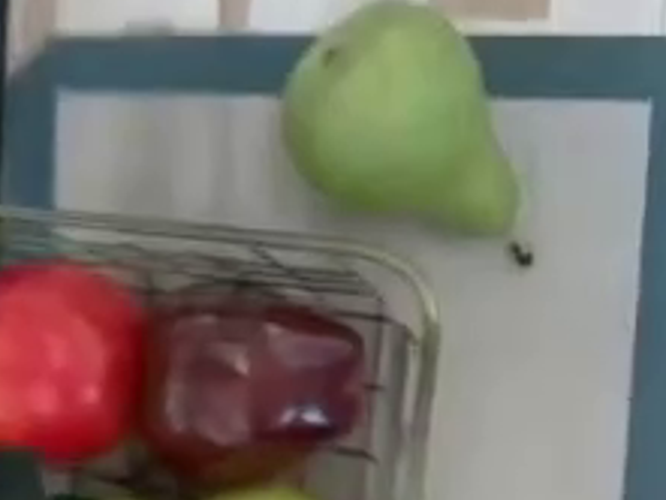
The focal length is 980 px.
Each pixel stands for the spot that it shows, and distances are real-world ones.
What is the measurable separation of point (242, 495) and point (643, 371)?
0.525 feet

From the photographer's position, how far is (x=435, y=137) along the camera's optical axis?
0.334 meters

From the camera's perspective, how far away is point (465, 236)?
0.393m

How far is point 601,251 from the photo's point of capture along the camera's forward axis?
38.4 centimetres

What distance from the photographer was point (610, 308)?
383 mm

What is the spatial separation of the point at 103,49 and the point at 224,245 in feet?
0.331

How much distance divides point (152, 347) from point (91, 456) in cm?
5.0

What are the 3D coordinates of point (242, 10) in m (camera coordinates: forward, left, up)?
(0.413, 0.039, 0.099)

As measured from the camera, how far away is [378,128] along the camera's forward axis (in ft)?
1.085

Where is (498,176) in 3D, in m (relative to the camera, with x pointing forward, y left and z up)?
(0.362, -0.059, 0.026)

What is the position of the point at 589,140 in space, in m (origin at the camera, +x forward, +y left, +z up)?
(0.387, -0.098, 0.042)

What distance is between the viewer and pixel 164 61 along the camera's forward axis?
0.418 metres

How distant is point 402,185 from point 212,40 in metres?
0.124

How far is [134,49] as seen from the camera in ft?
1.379

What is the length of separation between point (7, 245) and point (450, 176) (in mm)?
203

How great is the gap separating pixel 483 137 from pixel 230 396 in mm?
127

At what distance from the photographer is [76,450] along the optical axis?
0.356 meters

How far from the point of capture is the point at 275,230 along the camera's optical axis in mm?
407
